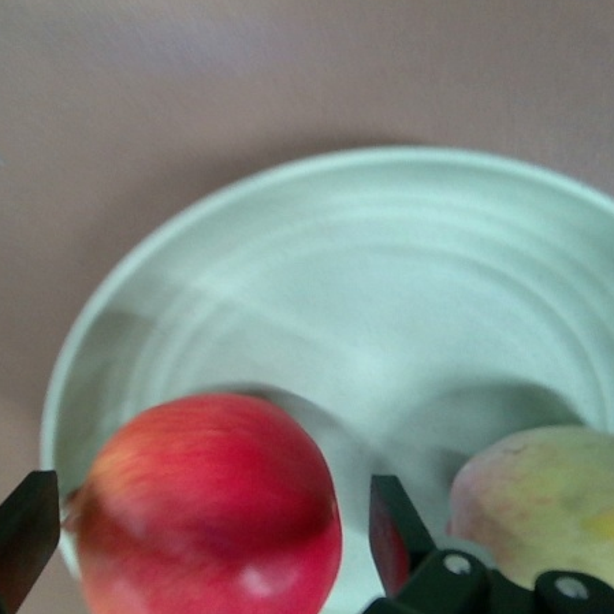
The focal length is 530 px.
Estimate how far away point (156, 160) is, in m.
0.17
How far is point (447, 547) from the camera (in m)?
0.11
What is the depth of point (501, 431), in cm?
18.9
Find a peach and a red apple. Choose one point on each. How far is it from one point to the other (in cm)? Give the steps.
Peach: pixel (579, 503), depth: about 14.2 cm
Red apple: pixel (209, 510), depth: about 13.9 cm
Difference in the image plane: about 9.9 cm
Depth difference = 14.2 - 13.9 = 0.3 cm
Distance = sqrt(difference in the image plane^2 + depth difference^2) = sqrt(9.9^2 + 0.3^2) = 9.9 cm
